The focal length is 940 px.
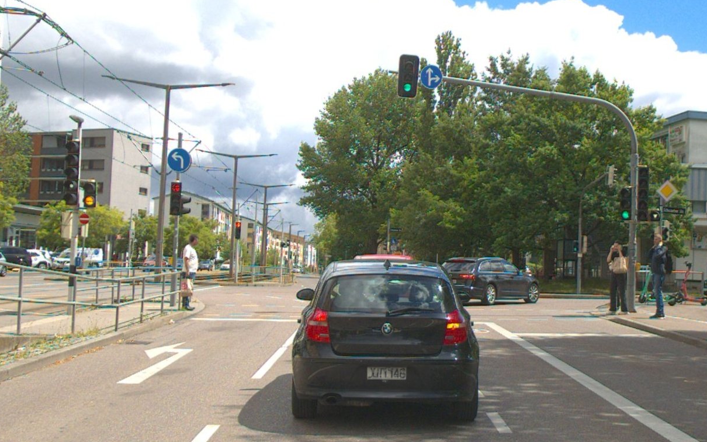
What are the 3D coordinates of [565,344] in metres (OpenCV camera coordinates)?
(3.62, 2.01, 15.93)

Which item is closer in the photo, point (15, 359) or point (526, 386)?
point (526, 386)

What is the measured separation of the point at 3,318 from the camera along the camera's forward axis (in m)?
19.5

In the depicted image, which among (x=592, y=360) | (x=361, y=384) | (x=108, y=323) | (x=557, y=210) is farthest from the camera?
(x=557, y=210)

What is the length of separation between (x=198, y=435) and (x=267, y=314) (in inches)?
601

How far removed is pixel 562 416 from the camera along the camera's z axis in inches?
350

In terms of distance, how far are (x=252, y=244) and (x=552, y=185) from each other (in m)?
18.5

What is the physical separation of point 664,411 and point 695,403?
32.3 inches

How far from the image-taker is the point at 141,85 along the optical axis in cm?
4870

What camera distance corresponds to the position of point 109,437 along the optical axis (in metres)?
7.76

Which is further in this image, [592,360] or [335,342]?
[592,360]

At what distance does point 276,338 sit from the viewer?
54.7 feet

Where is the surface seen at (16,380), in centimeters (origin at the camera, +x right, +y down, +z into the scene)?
(-386, 175, 1105)

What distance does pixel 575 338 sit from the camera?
16994 millimetres

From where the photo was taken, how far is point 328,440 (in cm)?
774

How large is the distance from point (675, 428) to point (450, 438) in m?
2.12

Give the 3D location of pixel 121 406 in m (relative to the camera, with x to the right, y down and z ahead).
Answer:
(-2.23, 1.70, 9.18)

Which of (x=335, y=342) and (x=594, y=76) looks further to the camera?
(x=594, y=76)

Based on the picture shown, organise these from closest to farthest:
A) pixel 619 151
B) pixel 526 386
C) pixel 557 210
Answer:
pixel 526 386 → pixel 557 210 → pixel 619 151

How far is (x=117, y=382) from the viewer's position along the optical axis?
10.8 m

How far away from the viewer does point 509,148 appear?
5530 centimetres

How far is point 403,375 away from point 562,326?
12.7 m

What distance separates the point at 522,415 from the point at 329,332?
2.25 m
